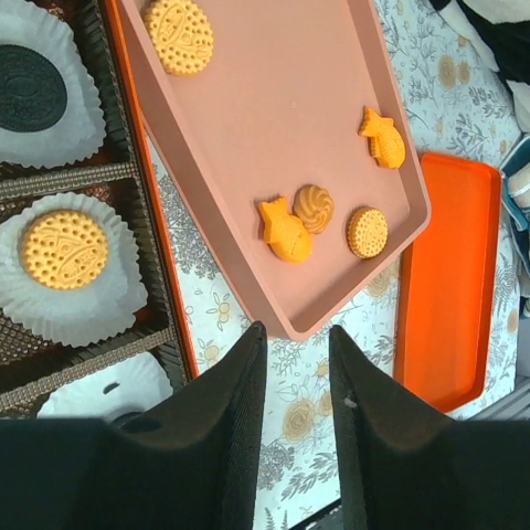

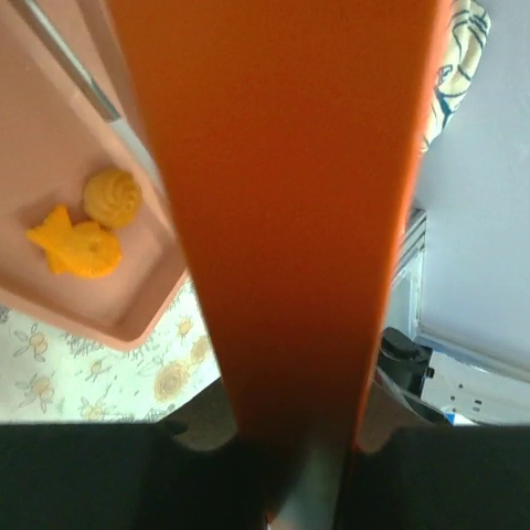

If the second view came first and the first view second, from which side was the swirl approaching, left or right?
left
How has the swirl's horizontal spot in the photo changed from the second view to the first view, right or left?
right
